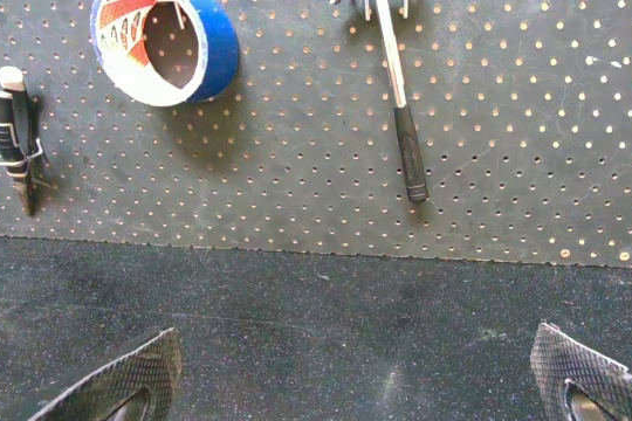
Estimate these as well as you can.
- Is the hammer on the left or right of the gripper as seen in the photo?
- Right!
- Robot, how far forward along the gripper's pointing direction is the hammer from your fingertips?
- 24.3 cm more.
